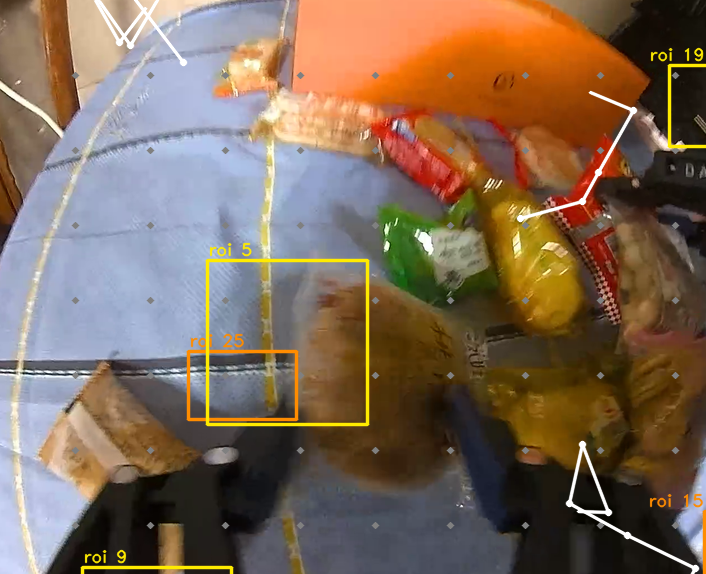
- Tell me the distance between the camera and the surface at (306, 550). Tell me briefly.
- About 115 mm.
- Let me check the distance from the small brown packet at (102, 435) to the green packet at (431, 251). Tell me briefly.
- 176 mm
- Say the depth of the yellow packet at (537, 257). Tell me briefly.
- Roughly 160 mm from the viewpoint.
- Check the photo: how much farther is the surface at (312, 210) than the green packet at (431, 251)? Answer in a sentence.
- That's about 29 mm.
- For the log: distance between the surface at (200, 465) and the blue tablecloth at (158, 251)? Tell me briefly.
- Somewhere around 124 mm.
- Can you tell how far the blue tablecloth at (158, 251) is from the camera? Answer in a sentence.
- It's 157 mm away.
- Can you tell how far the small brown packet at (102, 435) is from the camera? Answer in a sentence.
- The camera is 106 mm from the small brown packet at (102, 435).
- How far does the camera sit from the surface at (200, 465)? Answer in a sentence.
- That's 70 mm.
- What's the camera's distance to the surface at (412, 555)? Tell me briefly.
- Estimated at 118 mm.
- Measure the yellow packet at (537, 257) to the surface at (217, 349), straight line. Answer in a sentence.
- It's about 166 mm.
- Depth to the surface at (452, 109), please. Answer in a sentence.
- That's 273 mm.
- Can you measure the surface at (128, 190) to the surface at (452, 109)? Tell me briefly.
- Just about 266 mm.
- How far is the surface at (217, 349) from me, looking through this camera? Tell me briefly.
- About 150 mm.
